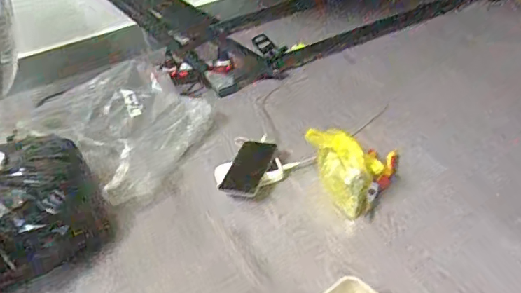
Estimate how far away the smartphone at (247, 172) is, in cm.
101.1
